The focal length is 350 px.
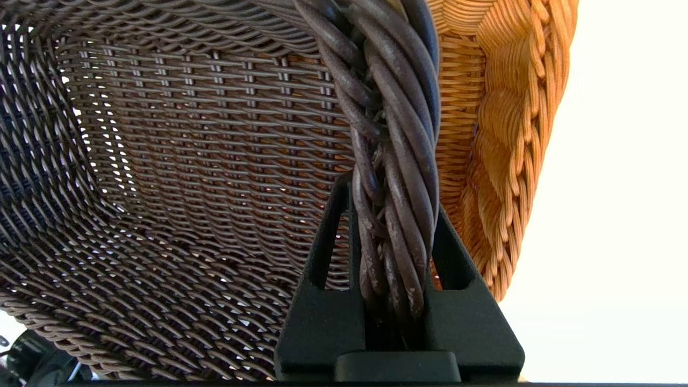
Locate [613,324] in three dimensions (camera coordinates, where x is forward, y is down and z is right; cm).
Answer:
(35.3, 13.4, 27.5)

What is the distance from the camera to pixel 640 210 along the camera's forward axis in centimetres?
30.9

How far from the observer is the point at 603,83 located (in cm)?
28.8

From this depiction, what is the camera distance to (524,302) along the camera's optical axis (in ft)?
1.256

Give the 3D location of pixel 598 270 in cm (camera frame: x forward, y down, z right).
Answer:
(34.3, 7.7, 25.3)

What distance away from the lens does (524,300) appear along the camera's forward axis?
1.253 feet

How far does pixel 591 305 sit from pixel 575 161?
0.515 ft

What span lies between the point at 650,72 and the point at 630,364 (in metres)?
0.292

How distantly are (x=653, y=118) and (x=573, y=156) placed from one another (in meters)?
0.062

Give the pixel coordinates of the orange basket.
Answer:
(500, 135)

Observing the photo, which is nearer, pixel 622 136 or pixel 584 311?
pixel 622 136

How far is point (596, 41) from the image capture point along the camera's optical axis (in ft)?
0.922

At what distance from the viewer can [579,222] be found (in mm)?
335

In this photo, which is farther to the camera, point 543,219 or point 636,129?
point 543,219

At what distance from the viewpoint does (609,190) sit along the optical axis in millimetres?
315

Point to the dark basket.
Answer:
(188,162)

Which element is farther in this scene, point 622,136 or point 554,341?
point 554,341

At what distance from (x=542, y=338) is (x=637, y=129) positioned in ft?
0.789

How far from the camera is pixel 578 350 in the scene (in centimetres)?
37.9
